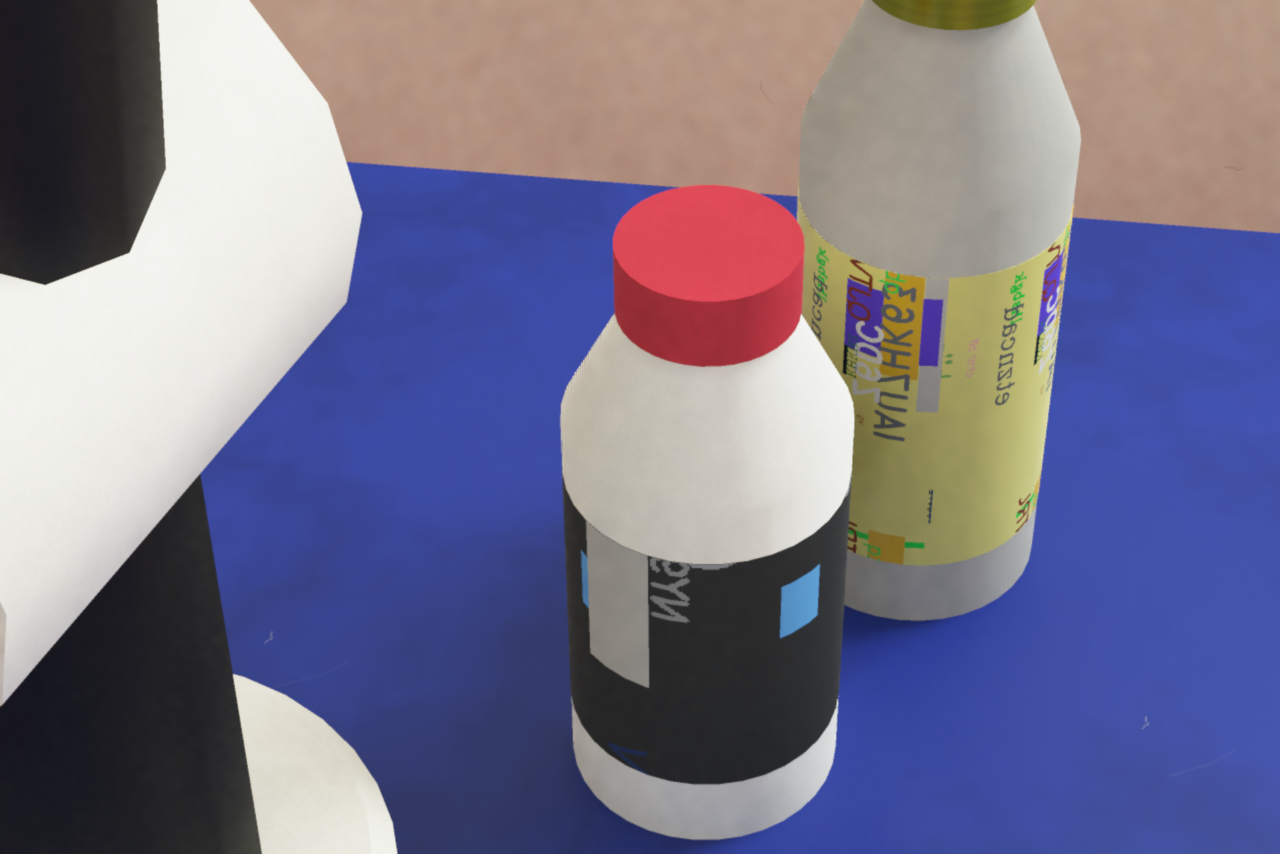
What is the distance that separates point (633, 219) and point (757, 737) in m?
0.097

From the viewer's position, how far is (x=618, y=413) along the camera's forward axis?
42.1 cm

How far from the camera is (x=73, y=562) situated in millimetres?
319

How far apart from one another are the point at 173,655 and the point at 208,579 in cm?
1.3

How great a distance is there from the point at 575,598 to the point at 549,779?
0.153 feet

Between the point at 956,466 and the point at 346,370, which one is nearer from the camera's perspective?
the point at 956,466

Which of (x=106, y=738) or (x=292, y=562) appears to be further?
(x=292, y=562)

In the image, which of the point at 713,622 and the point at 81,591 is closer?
the point at 81,591

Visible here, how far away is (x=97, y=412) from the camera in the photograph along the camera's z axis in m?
0.317

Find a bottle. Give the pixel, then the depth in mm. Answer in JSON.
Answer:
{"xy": [706, 524], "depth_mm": 420}

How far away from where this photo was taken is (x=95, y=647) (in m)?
0.354

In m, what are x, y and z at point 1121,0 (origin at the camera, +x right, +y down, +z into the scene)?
(0.144, -0.127, 0.788)

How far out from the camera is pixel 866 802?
47.8 cm

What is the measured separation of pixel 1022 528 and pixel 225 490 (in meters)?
0.162

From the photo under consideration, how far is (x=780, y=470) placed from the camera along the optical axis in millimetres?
420

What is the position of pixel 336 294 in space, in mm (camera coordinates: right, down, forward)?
(-42, -19, 369)

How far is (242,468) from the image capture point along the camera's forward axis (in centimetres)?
54.7

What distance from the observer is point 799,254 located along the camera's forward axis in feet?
1.348
